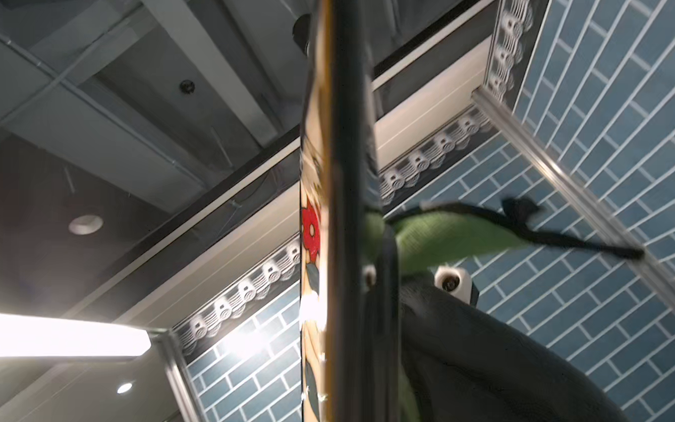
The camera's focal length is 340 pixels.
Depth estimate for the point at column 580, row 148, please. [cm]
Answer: Its depth is about 66.1 cm.
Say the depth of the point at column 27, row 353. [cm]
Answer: About 56.2 cm from the camera.
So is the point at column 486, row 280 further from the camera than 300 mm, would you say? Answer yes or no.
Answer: yes
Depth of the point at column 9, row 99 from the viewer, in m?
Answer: Depth: 1.479 m.
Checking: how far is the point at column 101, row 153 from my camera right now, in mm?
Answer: I'd estimate 1784 mm.
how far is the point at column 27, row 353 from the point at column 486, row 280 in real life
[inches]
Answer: They're about 33.3 in apart.
